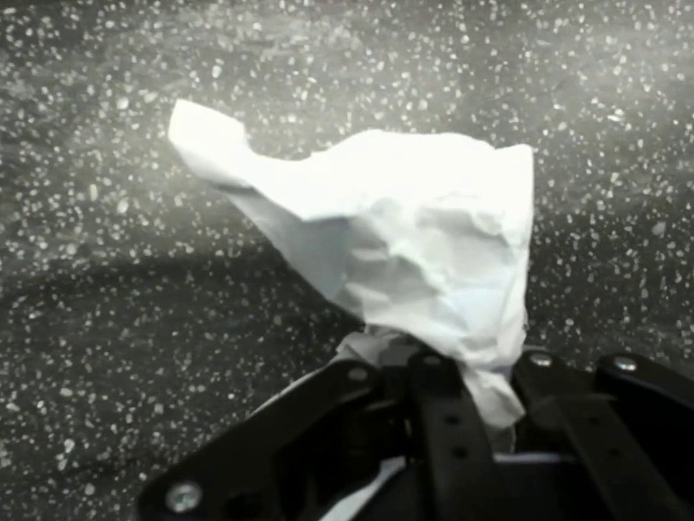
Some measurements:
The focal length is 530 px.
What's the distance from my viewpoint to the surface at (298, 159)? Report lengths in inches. 7
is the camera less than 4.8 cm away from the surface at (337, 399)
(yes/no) no
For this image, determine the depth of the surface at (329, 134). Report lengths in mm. 168
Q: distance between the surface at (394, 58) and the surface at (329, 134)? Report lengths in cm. 3
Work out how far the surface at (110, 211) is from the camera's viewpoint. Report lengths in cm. 17
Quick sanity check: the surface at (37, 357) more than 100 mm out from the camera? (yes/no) yes
